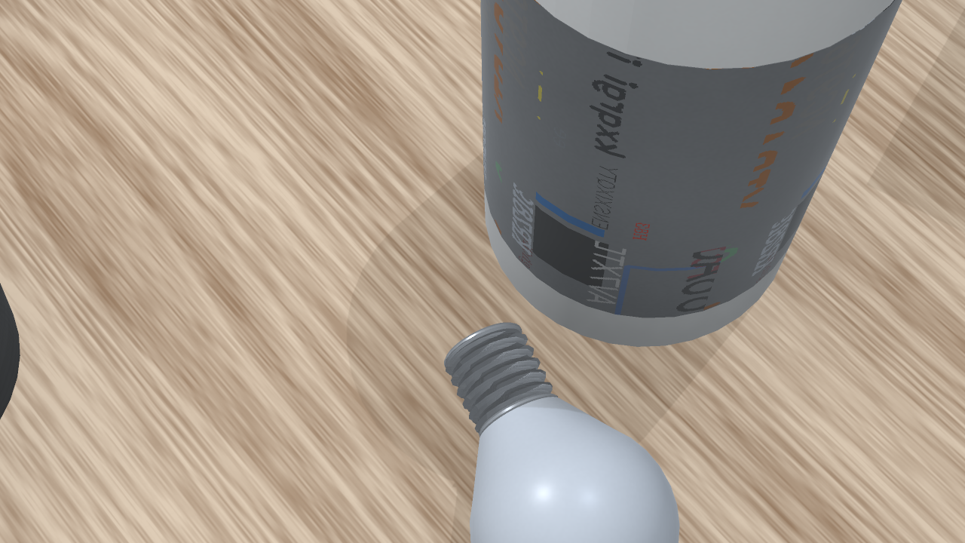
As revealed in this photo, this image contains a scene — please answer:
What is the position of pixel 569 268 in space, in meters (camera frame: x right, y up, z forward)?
(0.016, 0.001, 0.242)

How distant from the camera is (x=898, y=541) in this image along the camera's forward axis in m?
0.246

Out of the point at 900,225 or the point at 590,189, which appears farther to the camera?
the point at 900,225

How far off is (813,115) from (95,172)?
16.3cm

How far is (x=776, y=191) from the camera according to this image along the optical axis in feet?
0.701

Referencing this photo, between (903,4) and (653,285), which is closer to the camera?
(653,285)

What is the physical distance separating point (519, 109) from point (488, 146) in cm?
3.1

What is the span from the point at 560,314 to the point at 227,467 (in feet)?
0.241

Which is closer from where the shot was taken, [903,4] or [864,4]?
[864,4]

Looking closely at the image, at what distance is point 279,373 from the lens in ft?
0.861

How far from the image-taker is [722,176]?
202 mm

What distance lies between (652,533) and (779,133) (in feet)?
0.231

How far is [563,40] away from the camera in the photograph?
0.182 m

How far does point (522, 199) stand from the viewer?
0.233m

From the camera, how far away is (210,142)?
0.287 metres

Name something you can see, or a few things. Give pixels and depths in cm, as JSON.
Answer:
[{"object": "bulb", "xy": [550, 456], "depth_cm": 21.8}]

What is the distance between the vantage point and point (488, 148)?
0.242 meters

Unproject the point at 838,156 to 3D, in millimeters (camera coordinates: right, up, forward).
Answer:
(79, 26, 284)
